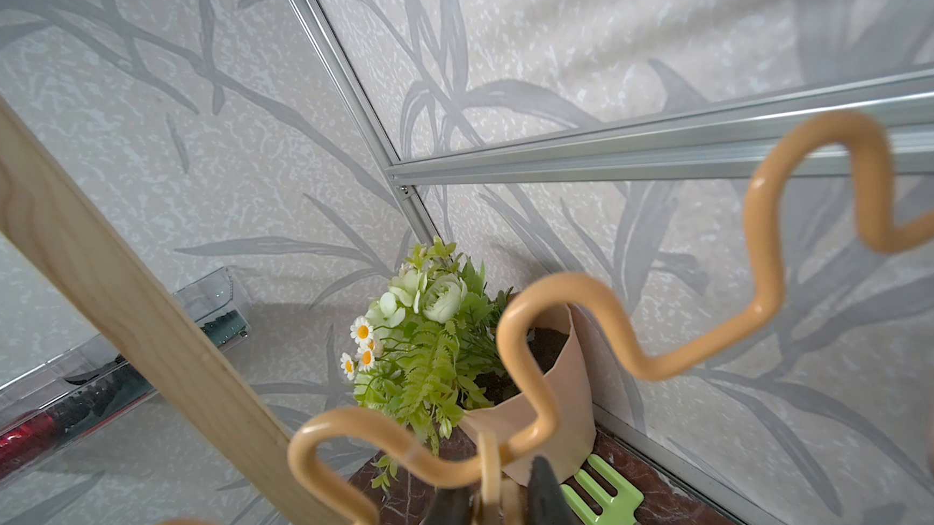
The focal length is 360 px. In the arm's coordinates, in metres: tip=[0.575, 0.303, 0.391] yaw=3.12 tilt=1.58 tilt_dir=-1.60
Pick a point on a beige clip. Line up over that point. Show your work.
Beige clip: pixel (489, 493)
Where the gripper would land: (497, 471)
Offset right in the picture ≈ 0.003 m
Offset up in the picture ≈ -0.015 m
Picture right, in the arm's axes = (cos(yaw), sin(yaw)) = (cos(3.12), sin(3.12)) = (-1.000, 0.022)
Picture up, in the arm's axes = (-sin(yaw), cos(yaw)) = (-0.022, -1.000)
Move = offset right × picture right + offset up × picture up = 0.003 × (-1.000, 0.022) + (-0.015) × (-0.022, -1.000) = (-0.003, 0.015) m
Goal = tip + move = (0.575, 0.303) + (-0.003, 0.015) = (0.572, 0.318) m
Length of the move = √((-0.003)² + 0.015²) = 0.015 m
Lined up before moving (within 0.02 m)? 0.015 < 0.02, so yes
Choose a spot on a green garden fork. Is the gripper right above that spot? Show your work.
Green garden fork: pixel (603, 501)
Where the gripper would land: (497, 471)
Offset right in the picture ≈ -0.022 m, ignoring height (the point only appears right of the landing spot because of the viewpoint)
Offset up in the picture ≈ 0.213 m, ignoring height (the point only appears below the landing spot because of the viewpoint)
Picture right, in the arm's axes = (cos(yaw), sin(yaw)) = (cos(3.12), sin(3.12)) = (-1.000, 0.022)
Picture up, in the arm's axes = (-sin(yaw), cos(yaw)) = (-0.022, -1.000)
Move = offset right × picture right + offset up × picture up = -0.022 × (-1.000, 0.022) + 0.213 × (-0.022, -1.000) = (0.017, -0.213) m
Goal = tip + move = (0.575, 0.303) + (0.017, -0.213) = (0.592, 0.090) m
Length of the move = √(0.017² + (-0.213)²) = 0.214 m
Lined up (within 0.02 m)? 0.214 ≥ 0.02, so no
